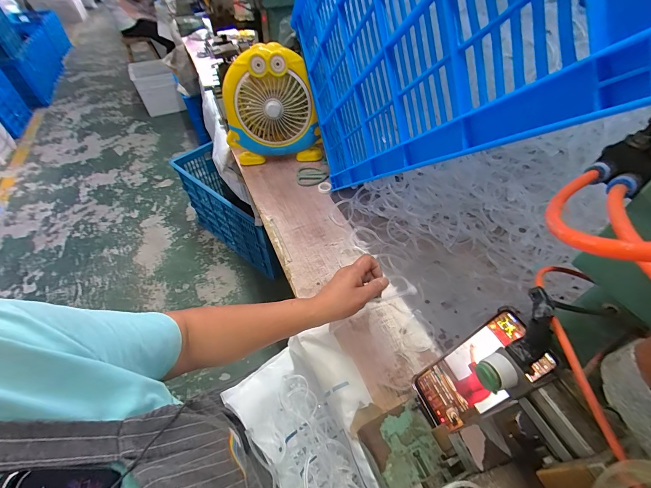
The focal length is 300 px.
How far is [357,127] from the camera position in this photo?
0.506 m

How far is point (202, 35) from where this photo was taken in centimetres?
163.6

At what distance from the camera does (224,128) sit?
96.7 centimetres

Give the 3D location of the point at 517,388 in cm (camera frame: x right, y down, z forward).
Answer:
(13.1, 9.8, 20.1)

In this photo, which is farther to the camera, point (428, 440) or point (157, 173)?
point (157, 173)

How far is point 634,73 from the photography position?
6.08 inches

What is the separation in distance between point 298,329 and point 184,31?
1.985m

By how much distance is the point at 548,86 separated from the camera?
8.16 inches

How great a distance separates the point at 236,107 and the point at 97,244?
143.3cm

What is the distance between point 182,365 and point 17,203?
7.750 feet

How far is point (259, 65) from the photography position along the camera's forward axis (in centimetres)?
68.2

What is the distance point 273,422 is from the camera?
49.3 centimetres

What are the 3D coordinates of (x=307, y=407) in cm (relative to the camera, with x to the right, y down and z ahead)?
(-3.3, 29.7, 53.7)

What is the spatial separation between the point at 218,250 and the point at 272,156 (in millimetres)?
928

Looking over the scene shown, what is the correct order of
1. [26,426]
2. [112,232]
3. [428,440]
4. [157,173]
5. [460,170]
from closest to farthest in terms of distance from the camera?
[26,426]
[428,440]
[460,170]
[112,232]
[157,173]

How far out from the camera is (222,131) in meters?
0.980

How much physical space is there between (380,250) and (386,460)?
1.182 feet

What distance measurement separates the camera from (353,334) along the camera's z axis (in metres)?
0.503

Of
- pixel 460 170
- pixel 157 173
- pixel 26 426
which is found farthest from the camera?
pixel 157 173

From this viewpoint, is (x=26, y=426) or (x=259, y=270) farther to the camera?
(x=259, y=270)

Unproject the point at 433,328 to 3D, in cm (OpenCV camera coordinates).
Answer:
(18.6, 14.6, 50.9)

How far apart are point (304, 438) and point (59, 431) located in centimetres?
40.9
